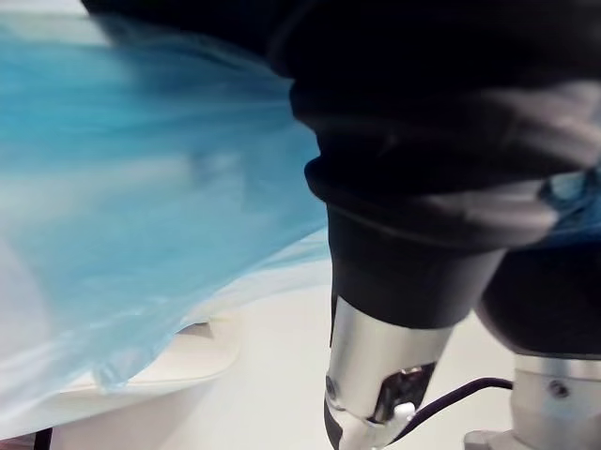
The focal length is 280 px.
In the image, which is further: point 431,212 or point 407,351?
point 407,351

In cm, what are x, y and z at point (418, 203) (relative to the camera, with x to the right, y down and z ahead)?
(3.2, -0.9, 8.2)

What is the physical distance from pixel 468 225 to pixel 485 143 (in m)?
0.022

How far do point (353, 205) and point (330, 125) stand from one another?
0.084ft

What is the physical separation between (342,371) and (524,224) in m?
0.104

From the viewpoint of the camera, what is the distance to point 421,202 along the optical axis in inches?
3.20

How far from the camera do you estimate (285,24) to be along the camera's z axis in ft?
0.239

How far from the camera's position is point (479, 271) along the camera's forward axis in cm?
9.6

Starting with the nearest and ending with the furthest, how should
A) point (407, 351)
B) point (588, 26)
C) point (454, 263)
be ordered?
point (588, 26), point (454, 263), point (407, 351)

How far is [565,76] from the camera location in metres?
0.063

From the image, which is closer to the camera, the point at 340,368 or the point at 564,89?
the point at 564,89

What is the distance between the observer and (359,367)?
134 millimetres

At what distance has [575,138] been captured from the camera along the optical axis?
0.070m

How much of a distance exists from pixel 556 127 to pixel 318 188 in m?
0.064

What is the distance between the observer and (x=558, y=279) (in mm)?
227

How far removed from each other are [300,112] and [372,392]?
0.129 metres

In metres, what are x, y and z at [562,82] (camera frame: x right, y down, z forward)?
(0.057, -0.034, 0.063)

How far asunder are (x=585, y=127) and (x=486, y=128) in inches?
1.02

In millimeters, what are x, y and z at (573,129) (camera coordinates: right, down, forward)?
(65, -25, 69)

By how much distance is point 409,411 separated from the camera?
14.5cm

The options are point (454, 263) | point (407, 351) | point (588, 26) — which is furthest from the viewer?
point (407, 351)

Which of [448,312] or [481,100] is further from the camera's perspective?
[448,312]

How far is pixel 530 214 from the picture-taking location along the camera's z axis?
0.082 m
